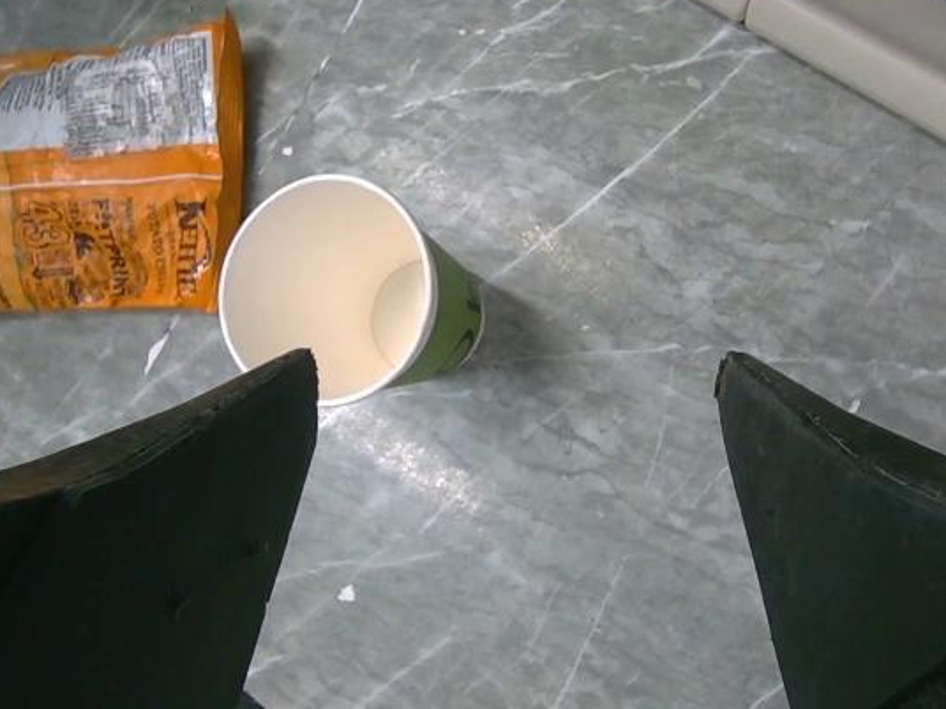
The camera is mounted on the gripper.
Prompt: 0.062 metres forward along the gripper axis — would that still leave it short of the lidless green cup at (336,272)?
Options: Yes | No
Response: Yes

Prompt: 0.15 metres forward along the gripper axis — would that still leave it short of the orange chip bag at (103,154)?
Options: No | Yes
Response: Yes

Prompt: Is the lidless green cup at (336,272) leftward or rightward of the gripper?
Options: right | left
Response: left

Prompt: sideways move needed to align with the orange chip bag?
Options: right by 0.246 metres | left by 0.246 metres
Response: left by 0.246 metres

